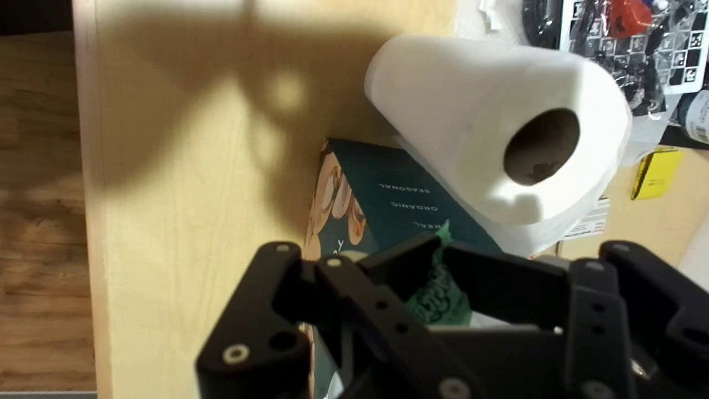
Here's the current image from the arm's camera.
* **viewer distance to the point at 109,369:** 56.8 cm.
* **the point at 109,369 → the point at 361,383 length:** 62.9 cm.
* **camera range to the point at 361,383:** 8.3 cm.
